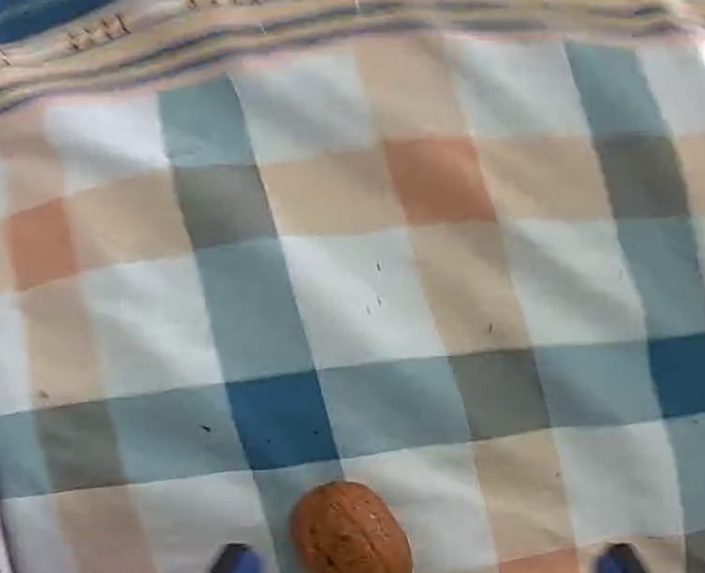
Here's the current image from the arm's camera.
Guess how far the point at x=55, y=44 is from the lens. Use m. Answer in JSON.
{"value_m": 0.188}

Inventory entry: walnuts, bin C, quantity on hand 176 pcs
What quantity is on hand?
176 pcs

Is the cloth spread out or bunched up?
The cloth is spread out mostly flat.

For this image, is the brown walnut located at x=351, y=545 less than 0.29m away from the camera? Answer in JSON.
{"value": true}

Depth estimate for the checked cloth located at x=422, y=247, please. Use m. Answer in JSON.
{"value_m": 0.179}

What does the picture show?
A brown walnut rests on a checked cloth, with two dark blurry tips at the bottom edge.

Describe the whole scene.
A cloth with white, beige, teal, blue and rust checks fills most of the view, with small dark specks scattered on it. A brown walnut sits near the bottom between two blurry dark tips, likely the gripper's. Striped fabric runs along the top edge.

